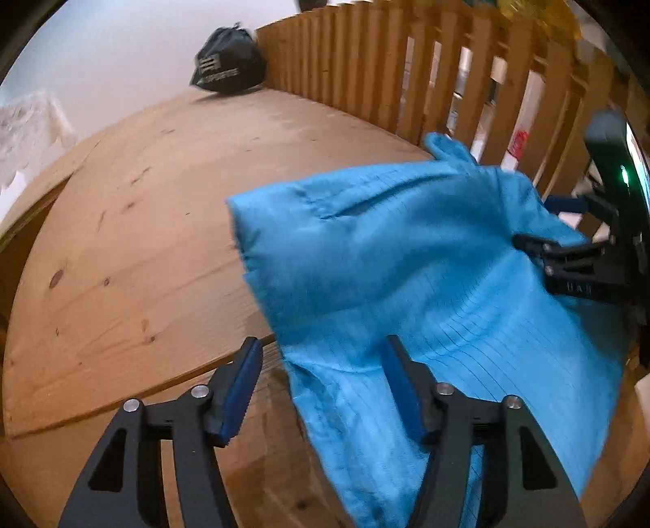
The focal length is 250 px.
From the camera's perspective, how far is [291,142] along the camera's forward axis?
0.36 m

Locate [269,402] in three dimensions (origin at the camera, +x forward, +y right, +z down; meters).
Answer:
(0.135, -0.032, 0.077)

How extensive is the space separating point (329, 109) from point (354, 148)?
0.872 ft

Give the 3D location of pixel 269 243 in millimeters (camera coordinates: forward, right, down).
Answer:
(126, -28, -16)

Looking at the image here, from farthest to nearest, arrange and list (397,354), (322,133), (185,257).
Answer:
(322,133)
(185,257)
(397,354)

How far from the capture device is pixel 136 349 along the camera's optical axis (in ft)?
0.48

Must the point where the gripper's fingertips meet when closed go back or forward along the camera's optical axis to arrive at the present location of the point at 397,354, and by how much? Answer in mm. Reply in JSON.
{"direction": "back", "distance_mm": 29}

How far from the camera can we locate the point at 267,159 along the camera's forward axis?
0.32 meters

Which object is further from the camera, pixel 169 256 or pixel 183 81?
pixel 183 81

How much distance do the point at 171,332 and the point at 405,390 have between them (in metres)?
0.16

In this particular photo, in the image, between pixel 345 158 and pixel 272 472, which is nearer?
pixel 272 472

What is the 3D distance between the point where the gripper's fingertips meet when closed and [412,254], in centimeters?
7.3

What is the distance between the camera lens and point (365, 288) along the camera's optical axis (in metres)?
0.14

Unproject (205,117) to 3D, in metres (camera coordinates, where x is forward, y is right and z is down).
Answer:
(0.516, -0.312, -0.418)

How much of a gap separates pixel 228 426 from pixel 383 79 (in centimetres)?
56.4

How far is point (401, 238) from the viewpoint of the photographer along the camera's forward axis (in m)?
0.14

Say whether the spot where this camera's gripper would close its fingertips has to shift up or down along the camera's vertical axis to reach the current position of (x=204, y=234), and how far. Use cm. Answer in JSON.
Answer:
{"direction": "up", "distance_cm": 7.4}

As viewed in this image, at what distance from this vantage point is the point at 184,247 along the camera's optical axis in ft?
0.69

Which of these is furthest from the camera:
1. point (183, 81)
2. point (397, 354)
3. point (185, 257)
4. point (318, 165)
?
point (183, 81)

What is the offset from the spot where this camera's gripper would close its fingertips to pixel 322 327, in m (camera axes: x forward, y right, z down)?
(0.003, 0.000, -0.006)

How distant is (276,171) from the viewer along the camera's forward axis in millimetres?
298

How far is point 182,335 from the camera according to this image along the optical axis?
0.517 feet

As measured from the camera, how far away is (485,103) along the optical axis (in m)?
0.25

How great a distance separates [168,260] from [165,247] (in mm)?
21

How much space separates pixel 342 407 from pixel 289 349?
4.4 cm

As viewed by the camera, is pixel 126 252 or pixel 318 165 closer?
pixel 126 252

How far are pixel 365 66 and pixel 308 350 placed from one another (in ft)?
1.85
